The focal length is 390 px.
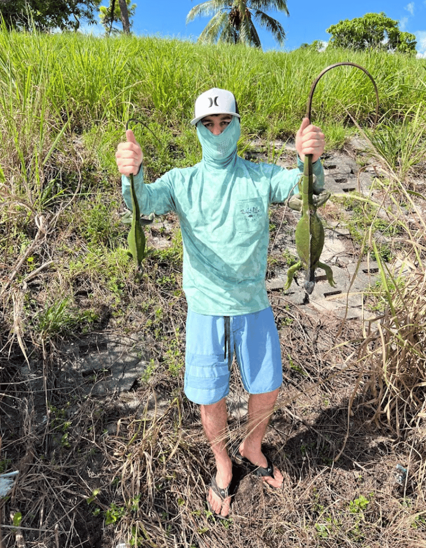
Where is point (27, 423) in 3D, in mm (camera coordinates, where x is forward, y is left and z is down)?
(2189, 1049, 845)

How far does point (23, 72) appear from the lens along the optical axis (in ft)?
10.8

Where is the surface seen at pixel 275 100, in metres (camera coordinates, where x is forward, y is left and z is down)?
(4.05, -0.66, -1.81)

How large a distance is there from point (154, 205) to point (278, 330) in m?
1.51

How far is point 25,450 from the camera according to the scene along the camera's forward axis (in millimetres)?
2123

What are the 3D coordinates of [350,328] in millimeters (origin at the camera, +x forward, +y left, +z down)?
(2814, -999, 395)

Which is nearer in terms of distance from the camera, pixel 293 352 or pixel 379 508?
pixel 379 508

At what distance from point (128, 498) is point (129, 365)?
745 mm

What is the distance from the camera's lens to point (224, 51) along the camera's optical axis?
5.00m

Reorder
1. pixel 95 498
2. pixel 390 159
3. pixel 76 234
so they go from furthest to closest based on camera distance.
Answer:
1. pixel 390 159
2. pixel 76 234
3. pixel 95 498

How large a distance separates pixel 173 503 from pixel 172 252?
1.62 metres

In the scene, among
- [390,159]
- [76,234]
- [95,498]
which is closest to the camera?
[95,498]

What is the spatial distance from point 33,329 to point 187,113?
8.25ft

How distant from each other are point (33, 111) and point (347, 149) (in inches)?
118

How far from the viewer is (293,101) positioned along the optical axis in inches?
161

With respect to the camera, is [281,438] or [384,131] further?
[384,131]

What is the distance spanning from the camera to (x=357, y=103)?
430 cm

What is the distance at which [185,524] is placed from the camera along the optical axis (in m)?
2.03

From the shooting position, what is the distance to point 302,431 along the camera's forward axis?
2400 millimetres

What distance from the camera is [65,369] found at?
7.93ft

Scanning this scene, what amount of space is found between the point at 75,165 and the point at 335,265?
229 centimetres

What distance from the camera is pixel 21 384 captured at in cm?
234
